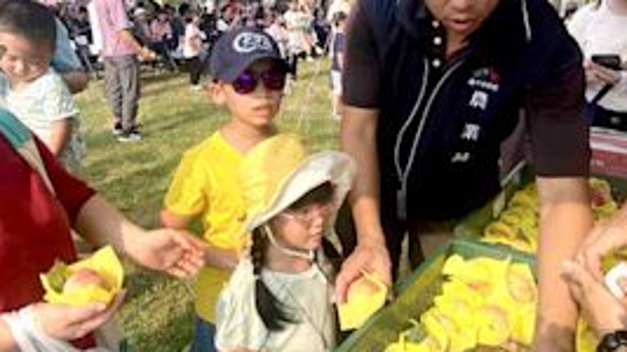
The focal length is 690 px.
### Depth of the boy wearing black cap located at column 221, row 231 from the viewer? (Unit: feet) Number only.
4.9

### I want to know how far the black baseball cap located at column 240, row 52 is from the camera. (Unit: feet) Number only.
5.0

